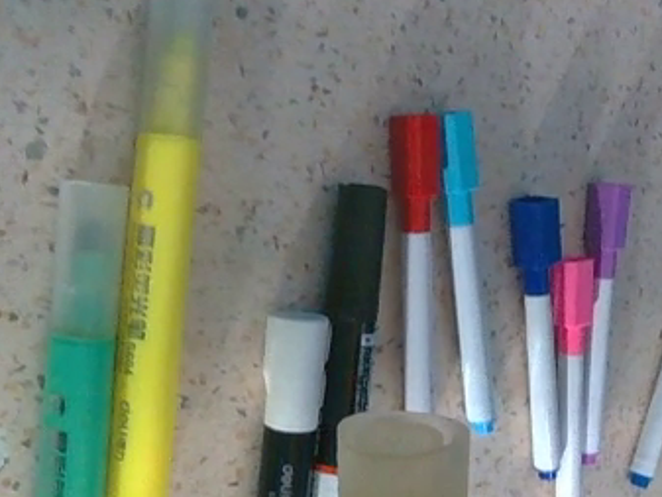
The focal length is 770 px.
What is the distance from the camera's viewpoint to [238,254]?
0.21 meters

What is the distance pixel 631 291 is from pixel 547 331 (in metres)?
0.06

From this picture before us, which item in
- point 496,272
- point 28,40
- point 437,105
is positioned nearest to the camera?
point 28,40

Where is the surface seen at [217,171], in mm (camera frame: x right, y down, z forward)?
(-29, -20, 203)

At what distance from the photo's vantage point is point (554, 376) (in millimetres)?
269

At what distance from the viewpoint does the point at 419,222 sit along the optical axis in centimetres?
22.7

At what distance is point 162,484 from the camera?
191 mm

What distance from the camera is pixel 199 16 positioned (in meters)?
0.18

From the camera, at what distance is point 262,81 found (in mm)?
207

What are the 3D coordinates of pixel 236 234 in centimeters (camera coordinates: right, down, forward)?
(-2.5, -0.4, 20.8)

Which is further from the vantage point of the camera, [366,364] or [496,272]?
[496,272]

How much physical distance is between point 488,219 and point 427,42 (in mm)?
61

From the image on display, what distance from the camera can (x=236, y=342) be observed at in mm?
211

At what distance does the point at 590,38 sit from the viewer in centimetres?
27.1

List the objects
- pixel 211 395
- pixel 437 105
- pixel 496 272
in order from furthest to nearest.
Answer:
pixel 496 272, pixel 437 105, pixel 211 395

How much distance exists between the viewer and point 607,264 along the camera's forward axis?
274 mm

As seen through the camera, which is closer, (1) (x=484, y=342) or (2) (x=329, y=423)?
(2) (x=329, y=423)

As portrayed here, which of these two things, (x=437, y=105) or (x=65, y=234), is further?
(x=437, y=105)

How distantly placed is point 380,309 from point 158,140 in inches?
3.45

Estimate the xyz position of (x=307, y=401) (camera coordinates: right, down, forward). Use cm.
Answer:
(-0.6, 4.2, 20.8)

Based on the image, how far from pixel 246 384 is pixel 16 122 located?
0.290 feet

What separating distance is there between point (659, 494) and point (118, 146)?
0.27 meters

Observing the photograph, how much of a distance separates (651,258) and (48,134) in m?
0.23
